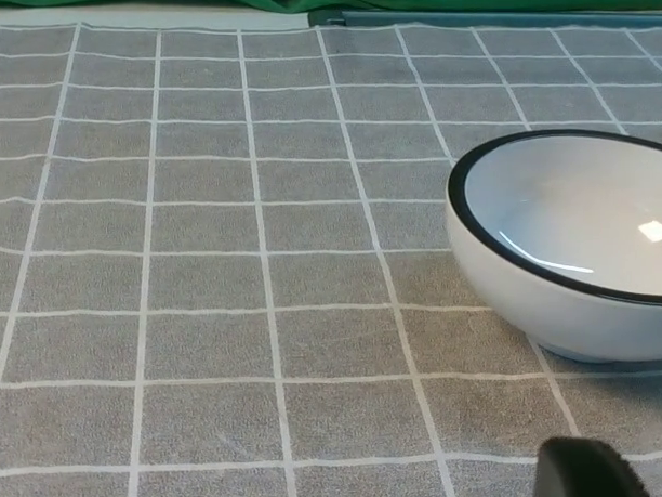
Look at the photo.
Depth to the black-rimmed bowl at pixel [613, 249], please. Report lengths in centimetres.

~37.1 centimetres.

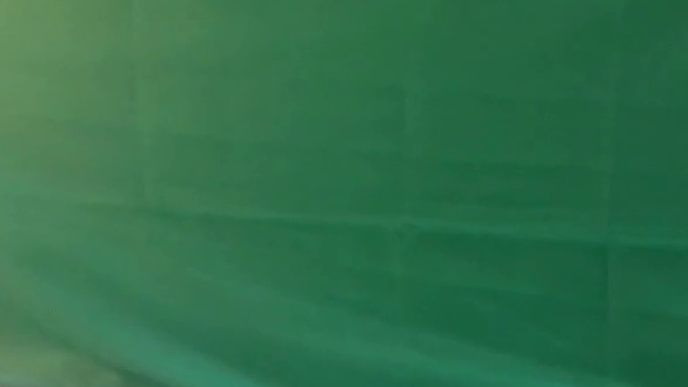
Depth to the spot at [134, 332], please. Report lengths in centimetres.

~77.3 centimetres.

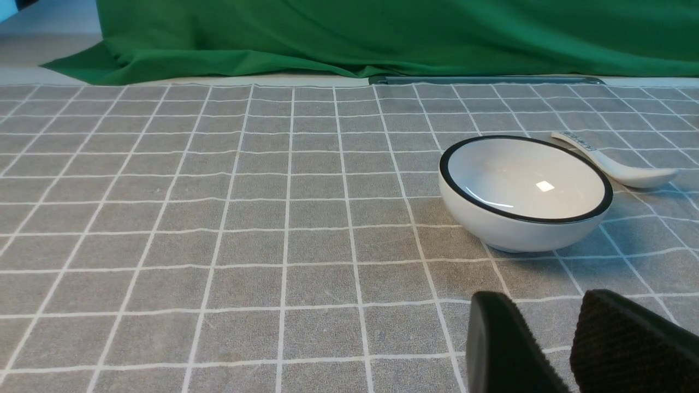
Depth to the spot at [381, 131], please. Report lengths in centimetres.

~50.5 centimetres.

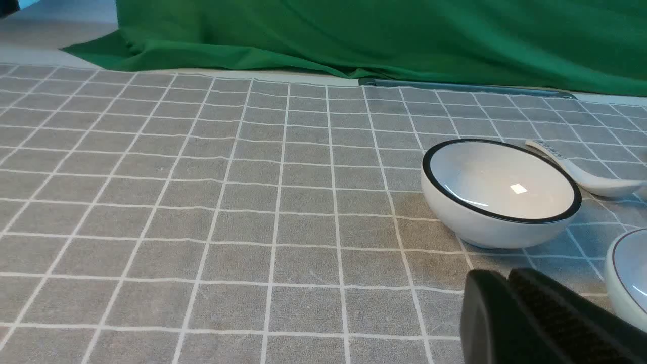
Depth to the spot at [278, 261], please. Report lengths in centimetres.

~32.6 centimetres.

